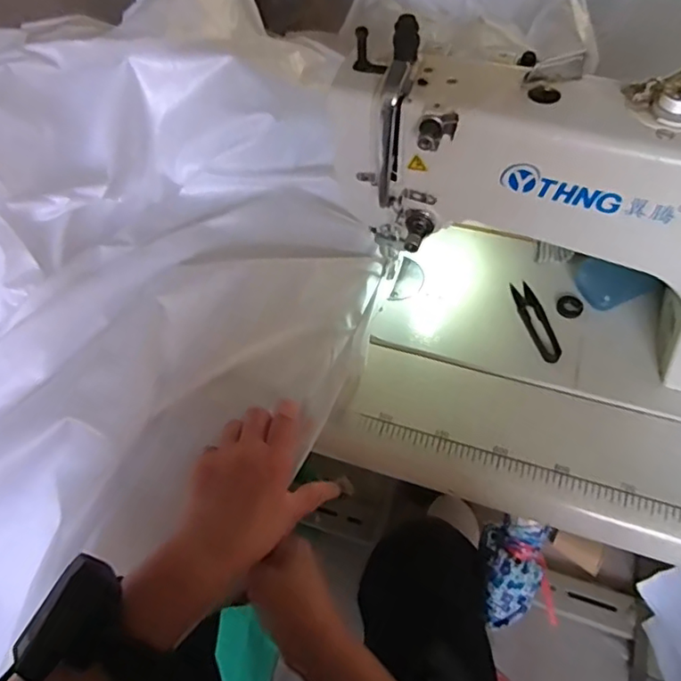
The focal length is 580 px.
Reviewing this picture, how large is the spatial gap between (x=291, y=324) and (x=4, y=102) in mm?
346

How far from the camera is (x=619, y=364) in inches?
21.32

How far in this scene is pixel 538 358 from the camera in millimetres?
549

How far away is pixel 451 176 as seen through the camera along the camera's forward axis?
437 mm

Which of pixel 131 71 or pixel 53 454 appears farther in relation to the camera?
pixel 131 71

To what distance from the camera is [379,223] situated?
53.3 centimetres

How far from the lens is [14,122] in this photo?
1.881ft

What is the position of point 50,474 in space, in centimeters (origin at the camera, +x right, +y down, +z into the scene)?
(-26.8, 12.4, 53.5)

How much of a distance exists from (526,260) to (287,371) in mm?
277

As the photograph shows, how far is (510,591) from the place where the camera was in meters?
0.657

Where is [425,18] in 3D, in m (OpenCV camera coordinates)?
(0.213, -0.807, 1.450)

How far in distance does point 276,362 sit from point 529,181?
273 millimetres

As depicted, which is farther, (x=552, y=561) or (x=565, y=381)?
(x=552, y=561)

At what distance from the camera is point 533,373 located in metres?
0.540

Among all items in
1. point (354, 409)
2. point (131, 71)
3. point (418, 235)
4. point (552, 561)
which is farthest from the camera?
point (552, 561)

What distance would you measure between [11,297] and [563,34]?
70.03 inches

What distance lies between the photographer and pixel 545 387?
52.1 cm

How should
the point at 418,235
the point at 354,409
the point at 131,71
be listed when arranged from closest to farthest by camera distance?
1. the point at 418,235
2. the point at 354,409
3. the point at 131,71

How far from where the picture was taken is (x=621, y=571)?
3.618ft

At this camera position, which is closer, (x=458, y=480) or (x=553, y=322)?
(x=458, y=480)

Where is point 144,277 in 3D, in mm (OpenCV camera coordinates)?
(-205, -66, 606)

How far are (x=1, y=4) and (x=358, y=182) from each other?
1.691 metres

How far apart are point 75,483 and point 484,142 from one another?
0.444 meters
